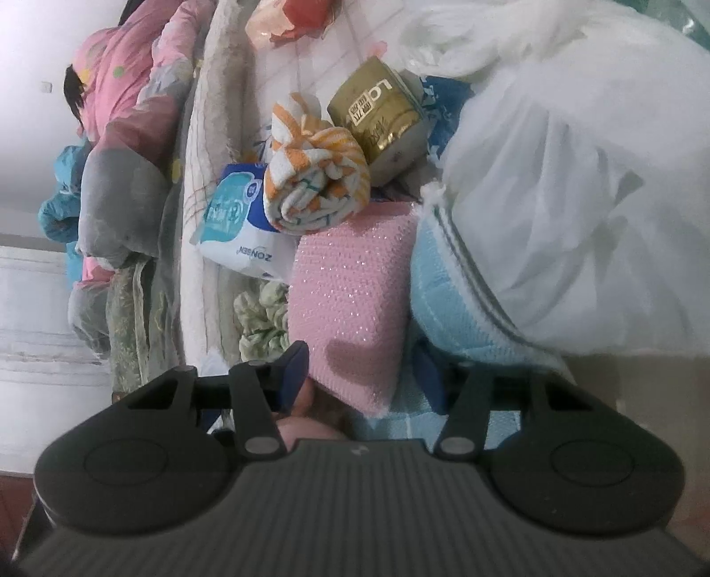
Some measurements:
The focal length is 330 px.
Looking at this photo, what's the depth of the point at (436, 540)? 3.5cm
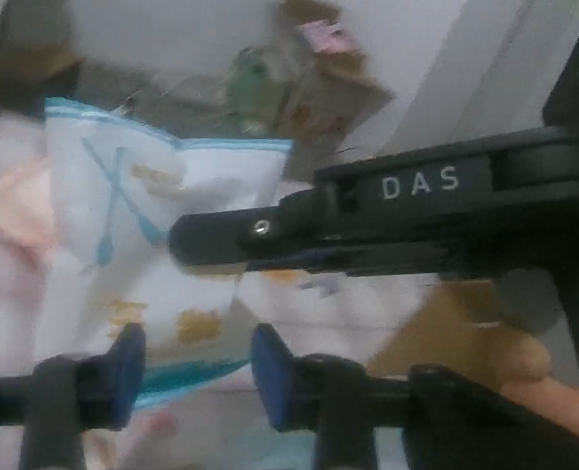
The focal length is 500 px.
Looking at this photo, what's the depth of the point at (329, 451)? 7.1cm
